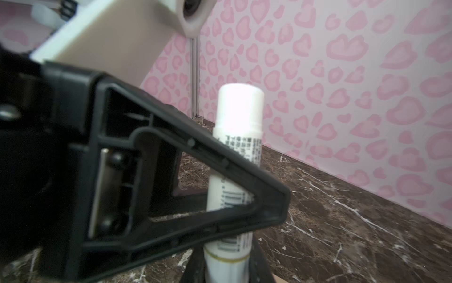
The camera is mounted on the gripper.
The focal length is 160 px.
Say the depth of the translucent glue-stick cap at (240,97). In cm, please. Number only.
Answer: 7.3
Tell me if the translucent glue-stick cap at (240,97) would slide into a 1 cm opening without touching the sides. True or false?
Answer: False.
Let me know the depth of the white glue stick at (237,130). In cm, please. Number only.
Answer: 7.1
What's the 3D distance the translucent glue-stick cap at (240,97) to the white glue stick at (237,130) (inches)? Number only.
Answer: 0.6
